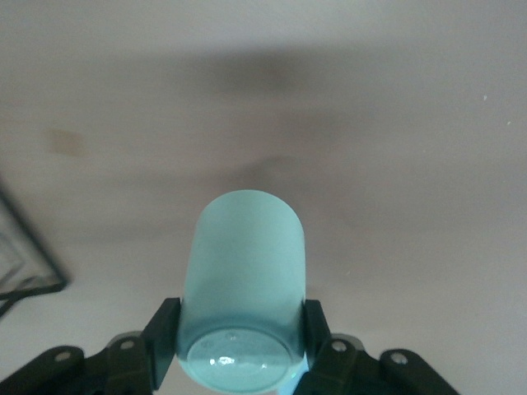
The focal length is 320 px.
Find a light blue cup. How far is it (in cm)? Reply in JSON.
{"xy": [240, 341], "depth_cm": 12.2}
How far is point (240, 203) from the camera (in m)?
0.174
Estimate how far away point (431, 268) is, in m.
0.328
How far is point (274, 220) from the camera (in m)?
0.167
